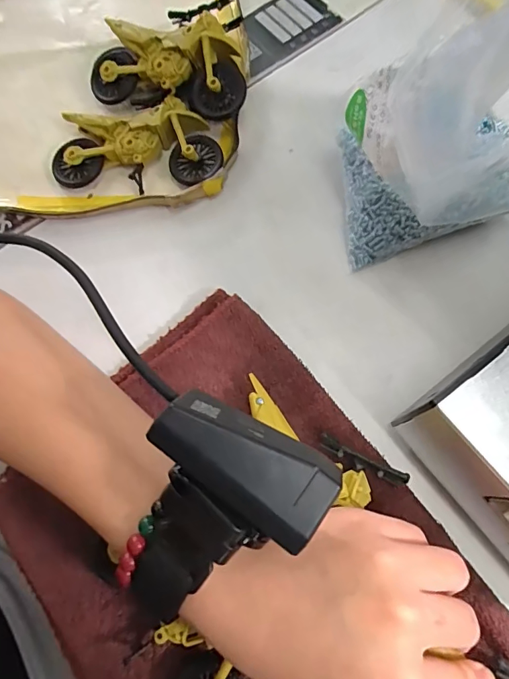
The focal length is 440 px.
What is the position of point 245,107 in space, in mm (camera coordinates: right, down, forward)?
(-7, -175, 331)

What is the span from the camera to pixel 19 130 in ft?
1.110

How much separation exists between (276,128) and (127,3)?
0.663 ft

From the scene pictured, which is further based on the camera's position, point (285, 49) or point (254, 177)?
point (285, 49)

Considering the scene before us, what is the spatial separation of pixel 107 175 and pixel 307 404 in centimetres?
22.0

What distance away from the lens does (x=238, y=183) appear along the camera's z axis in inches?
12.45

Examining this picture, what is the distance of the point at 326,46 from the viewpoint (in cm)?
35.9

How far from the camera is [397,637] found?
0.156 m

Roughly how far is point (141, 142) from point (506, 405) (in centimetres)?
27.8

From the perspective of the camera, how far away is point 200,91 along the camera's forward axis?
30.8 cm

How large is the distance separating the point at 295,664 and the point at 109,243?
0.267 m

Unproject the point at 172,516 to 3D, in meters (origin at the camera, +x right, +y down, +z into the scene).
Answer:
(-0.031, 0.067, 0.167)

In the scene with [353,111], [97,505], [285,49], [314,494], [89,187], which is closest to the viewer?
[314,494]

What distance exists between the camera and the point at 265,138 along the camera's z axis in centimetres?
33.1

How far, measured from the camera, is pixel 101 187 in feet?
1.054

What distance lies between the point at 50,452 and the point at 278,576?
0.112 m

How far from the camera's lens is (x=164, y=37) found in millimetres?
306

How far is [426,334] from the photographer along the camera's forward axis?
27.2 cm

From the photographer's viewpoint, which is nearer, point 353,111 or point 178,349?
point 353,111

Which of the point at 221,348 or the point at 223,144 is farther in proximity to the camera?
the point at 223,144

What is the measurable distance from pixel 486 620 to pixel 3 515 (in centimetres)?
26.2

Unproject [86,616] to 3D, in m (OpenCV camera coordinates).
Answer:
(-0.089, 0.146, 0.232)

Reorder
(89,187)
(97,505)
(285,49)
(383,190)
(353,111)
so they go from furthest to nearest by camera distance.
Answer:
(285,49), (89,187), (383,190), (353,111), (97,505)
